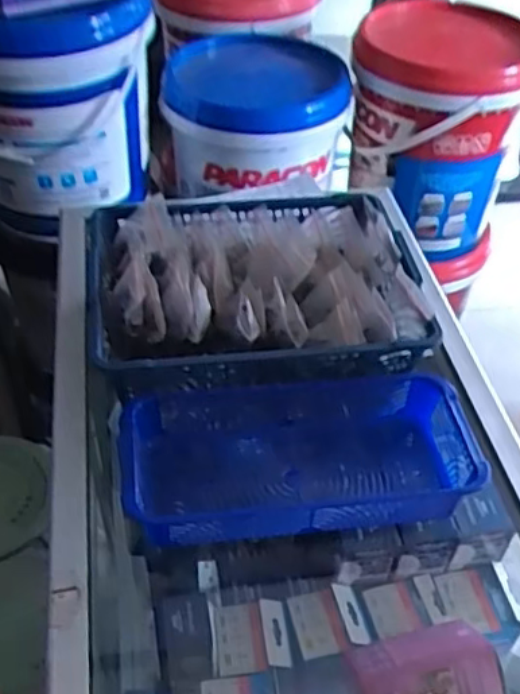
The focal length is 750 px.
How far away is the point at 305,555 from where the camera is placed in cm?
59.7

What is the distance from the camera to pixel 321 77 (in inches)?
46.02

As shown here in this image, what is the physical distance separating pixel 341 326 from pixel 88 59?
0.567m

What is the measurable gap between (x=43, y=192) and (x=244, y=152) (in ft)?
0.998

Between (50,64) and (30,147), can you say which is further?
(30,147)

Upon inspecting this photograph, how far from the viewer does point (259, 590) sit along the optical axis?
656 millimetres

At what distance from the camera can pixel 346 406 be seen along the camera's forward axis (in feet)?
2.097

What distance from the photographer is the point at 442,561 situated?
664 millimetres

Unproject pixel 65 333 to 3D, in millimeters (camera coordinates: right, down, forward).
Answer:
(-190, -13, 736)

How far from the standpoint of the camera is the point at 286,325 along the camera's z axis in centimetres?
65.8

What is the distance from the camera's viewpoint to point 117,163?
113.6 cm

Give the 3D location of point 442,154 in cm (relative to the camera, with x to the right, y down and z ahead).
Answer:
(29.0, -30.5, 122.4)

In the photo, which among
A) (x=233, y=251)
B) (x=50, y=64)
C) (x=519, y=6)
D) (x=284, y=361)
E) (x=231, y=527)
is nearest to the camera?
(x=231, y=527)

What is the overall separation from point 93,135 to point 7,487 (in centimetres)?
69.1

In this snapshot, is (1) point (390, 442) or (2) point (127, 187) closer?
(1) point (390, 442)

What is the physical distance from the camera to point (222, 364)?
600 mm

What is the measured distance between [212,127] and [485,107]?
1.344 feet

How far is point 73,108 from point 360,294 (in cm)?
57.5

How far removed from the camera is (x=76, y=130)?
3.526ft

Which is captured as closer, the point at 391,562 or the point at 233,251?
the point at 391,562

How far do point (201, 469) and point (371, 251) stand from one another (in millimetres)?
281

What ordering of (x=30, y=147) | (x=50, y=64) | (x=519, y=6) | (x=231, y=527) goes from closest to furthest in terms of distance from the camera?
(x=231, y=527) < (x=50, y=64) < (x=30, y=147) < (x=519, y=6)

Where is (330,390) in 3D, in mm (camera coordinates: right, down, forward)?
(59, 36, 629)
